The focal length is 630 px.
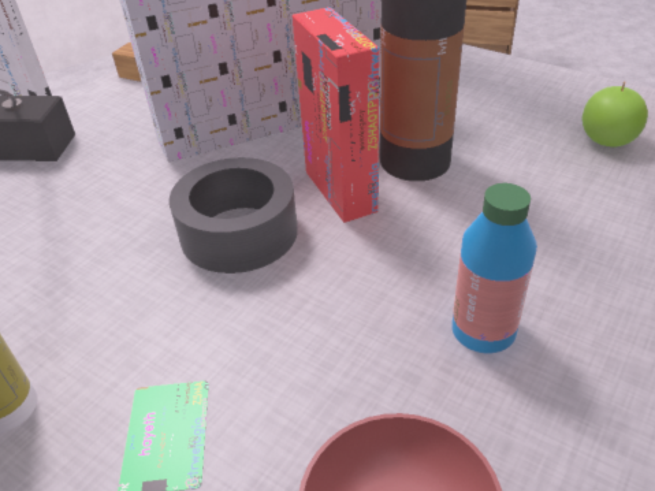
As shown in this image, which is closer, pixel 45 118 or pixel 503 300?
pixel 503 300

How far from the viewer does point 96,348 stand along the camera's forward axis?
507 millimetres

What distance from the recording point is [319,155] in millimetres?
613

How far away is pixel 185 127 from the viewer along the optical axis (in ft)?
2.245

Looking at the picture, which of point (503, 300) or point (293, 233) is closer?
point (503, 300)

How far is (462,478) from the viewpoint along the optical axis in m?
0.389

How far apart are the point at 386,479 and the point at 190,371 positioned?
17.2cm

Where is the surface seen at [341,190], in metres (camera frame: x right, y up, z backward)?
(0.013, 0.050, -0.586)

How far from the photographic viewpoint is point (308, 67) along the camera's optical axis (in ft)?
1.856

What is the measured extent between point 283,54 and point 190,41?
0.327 feet

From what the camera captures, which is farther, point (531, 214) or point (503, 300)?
point (531, 214)

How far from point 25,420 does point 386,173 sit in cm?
40.2

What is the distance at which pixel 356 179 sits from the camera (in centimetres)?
58.1

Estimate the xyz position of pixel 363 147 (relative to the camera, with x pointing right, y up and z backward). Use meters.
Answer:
(0.032, 0.087, -0.561)

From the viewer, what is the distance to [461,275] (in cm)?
45.4

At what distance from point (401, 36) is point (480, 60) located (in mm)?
331

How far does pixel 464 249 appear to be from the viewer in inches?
17.27

